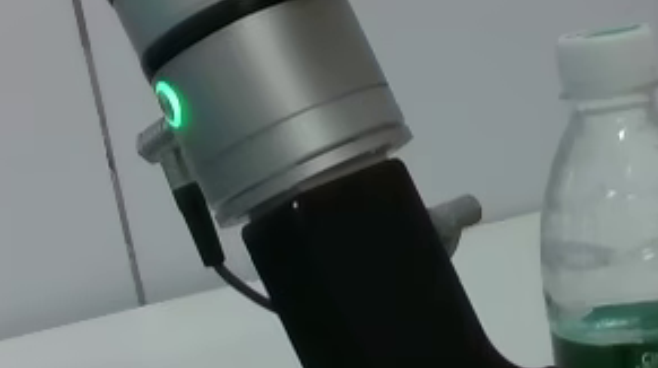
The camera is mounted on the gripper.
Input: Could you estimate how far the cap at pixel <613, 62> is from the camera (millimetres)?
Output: roughly 422 millimeters
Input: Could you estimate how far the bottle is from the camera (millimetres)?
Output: roughly 433 millimeters
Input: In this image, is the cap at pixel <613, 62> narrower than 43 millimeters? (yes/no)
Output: yes
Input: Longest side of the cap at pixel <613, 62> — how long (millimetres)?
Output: roughly 31 millimeters
